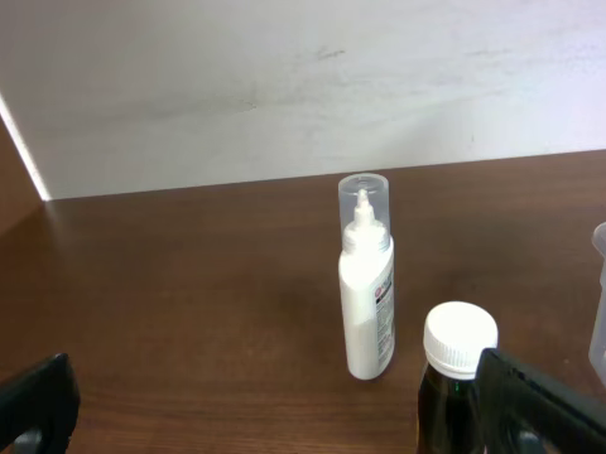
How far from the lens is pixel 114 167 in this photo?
681mm

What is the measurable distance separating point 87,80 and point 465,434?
2.176 ft

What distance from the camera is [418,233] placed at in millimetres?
461

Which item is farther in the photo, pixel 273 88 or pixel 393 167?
pixel 393 167

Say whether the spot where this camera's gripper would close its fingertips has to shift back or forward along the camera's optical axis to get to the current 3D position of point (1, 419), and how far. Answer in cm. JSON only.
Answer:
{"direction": "back", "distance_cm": 2.8}

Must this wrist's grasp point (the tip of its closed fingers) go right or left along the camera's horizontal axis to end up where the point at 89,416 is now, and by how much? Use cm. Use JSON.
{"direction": "left", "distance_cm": 15.5}

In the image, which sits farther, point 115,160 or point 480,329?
point 115,160

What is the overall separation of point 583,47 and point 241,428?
23.06 inches

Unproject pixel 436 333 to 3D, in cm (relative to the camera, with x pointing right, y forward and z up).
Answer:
(5.8, 18.1, -4.6)

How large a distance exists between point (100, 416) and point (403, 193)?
42.8cm

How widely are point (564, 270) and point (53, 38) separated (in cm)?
70.9

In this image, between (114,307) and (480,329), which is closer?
(480,329)

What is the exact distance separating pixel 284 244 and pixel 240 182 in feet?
0.748

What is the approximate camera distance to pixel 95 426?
28.9cm

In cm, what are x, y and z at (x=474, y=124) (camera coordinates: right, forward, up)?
(23.9, 58.8, 14.4)

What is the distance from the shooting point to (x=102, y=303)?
42.5cm

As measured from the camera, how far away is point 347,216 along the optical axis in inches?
10.05

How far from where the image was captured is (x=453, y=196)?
52.8 centimetres

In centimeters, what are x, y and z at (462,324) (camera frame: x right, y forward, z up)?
(7.0, 18.3, -4.3)

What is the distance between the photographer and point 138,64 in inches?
23.12

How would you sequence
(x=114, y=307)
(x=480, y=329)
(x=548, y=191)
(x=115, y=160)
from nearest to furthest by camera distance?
(x=480, y=329) → (x=114, y=307) → (x=548, y=191) → (x=115, y=160)

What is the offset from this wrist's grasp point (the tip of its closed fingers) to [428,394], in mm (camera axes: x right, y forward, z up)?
(65, 99, -44)

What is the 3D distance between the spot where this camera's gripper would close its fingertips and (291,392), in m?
0.219

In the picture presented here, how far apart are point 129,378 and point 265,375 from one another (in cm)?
11.5

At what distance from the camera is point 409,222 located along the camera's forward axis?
0.486m

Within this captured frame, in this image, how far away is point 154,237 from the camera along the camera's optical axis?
0.542 m

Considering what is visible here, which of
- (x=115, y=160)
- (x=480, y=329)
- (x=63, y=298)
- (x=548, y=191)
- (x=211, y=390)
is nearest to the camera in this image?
(x=480, y=329)
